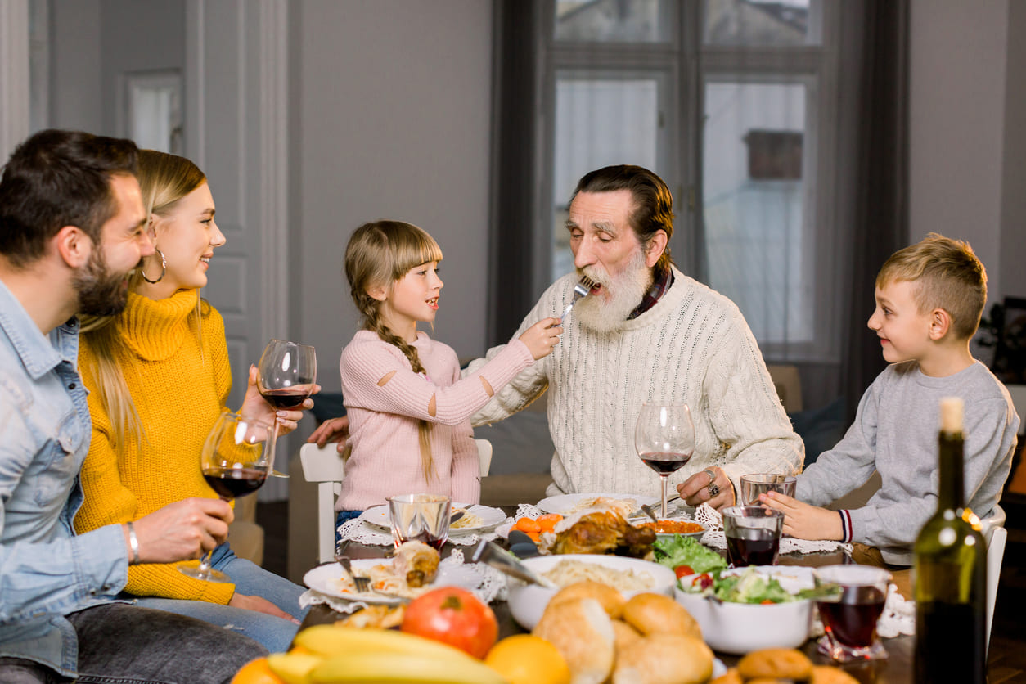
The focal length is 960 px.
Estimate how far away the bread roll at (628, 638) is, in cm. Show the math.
Edge pixels: (619, 619), (619, 653)
Real size ≈ 3.3 cm
Size in the image = 653 − 619 = 34 px
Distance = focal length × real size / size in the image = 960 × 3.3 / 34 = 93.2 cm
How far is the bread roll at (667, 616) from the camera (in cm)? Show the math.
Edge pixels: (622, 615), (696, 620)
Real size ≈ 7.4 cm
Size in the image = √((696 − 622)² + (620 − 615)²) = 74 px
Distance = focal length × real size / size in the image = 960 × 7.4 / 74 = 96.0 cm
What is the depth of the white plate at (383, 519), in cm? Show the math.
Edge pixels: (359, 517), (505, 518)
Real size ≈ 25.0 cm
Size in the image = √((505 − 359)² + (518 − 517)²) = 146 px
Distance = focal length × real size / size in the image = 960 × 25.0 / 146 = 164.4 cm
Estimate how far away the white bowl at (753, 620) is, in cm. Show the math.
Edge pixels: (675, 600), (814, 581)
Real size ≈ 14.9 cm
Size in the image = √((814 − 675)² + (600 − 581)²) = 140 px
Distance = focal length × real size / size in the image = 960 × 14.9 / 140 = 102.2 cm
